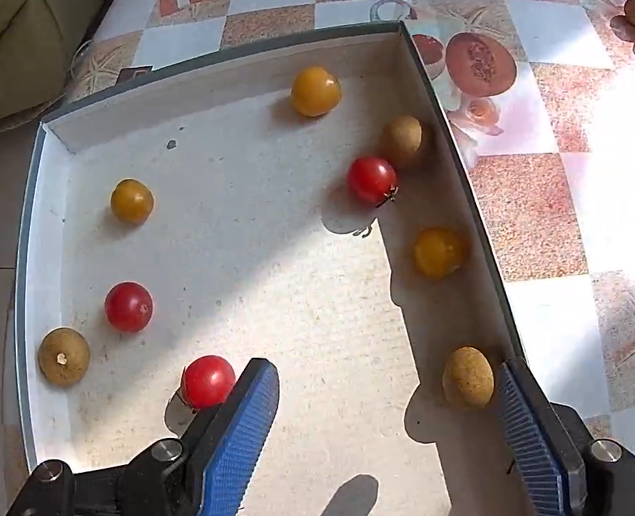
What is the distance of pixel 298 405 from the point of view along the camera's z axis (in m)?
0.17

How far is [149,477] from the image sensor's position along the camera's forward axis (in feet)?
0.23

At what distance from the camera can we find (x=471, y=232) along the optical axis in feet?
0.54

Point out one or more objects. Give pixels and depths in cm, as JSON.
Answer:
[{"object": "white tray", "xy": [49, 210], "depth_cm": 20.5}, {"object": "tan fruit", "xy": [468, 378], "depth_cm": 14.3}, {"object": "red tomato", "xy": [207, 381], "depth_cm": 15.9}]

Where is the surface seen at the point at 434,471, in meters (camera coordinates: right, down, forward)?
(0.045, 0.087, 0.154)

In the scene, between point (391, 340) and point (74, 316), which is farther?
point (74, 316)

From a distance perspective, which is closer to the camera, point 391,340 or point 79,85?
point 391,340

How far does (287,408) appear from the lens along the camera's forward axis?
0.17 meters

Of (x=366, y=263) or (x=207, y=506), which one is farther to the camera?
(x=366, y=263)

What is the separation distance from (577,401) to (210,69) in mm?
240

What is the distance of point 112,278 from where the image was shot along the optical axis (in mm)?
202

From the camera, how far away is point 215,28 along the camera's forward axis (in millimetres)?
260

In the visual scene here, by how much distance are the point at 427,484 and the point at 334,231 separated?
0.383 feet

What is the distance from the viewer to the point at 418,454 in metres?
0.16

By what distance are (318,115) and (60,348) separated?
17.2cm

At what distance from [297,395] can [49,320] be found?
0.442 feet

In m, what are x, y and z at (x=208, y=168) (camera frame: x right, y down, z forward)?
(-0.057, -0.045, 0.214)

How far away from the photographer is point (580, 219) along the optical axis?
0.593ft
